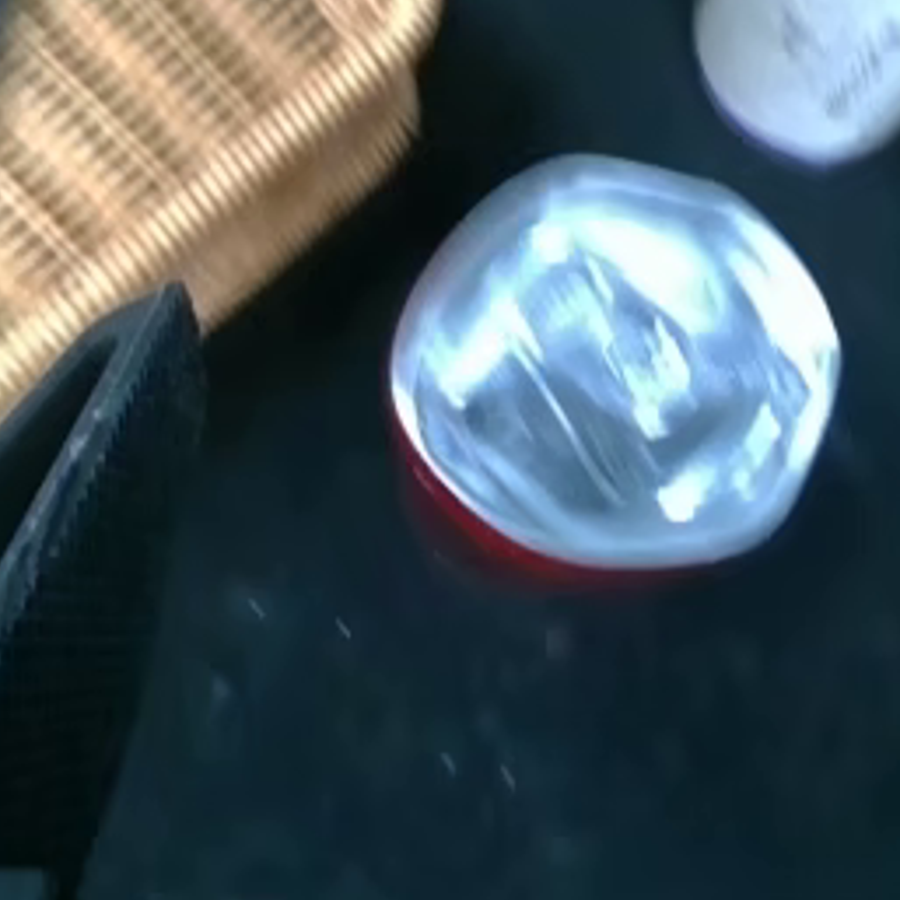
Give me the width of the red soda can at pixel (611, 372), please. Give it in m.
0.056 m
What's the distance from my viewpoint to the red soda can at pixel (611, 372)? Give it in m.
0.143 m
